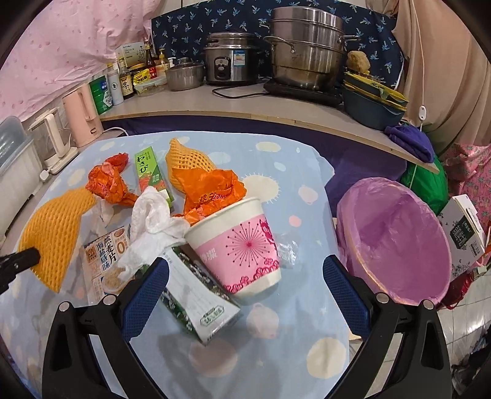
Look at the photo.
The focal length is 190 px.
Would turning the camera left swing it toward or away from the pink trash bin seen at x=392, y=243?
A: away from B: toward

A

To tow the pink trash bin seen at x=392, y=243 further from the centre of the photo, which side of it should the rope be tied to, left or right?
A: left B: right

B

